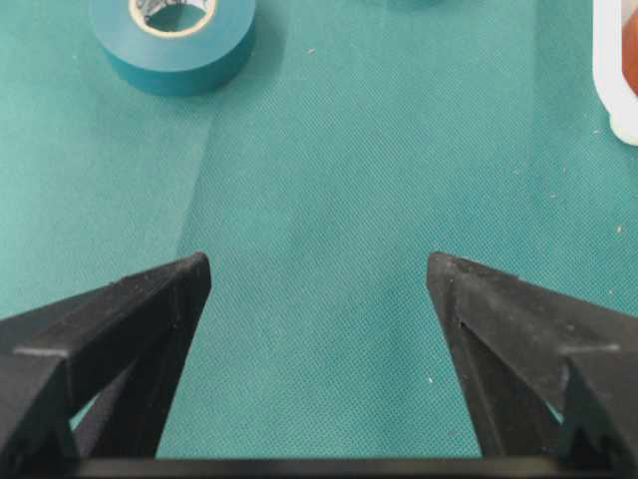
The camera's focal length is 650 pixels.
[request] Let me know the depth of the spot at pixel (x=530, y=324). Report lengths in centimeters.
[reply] Maybe 10.0 centimeters.
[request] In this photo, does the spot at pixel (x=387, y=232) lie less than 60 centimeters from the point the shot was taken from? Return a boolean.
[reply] true
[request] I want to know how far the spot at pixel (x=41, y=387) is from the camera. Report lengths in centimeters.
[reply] Maybe 8.1 centimeters.
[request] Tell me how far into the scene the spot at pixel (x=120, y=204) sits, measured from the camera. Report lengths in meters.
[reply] 0.266 meters from the camera.
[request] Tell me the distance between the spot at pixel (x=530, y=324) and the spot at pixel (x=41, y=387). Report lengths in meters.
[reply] It comes to 0.070 meters.
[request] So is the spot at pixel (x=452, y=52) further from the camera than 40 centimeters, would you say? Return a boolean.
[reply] false
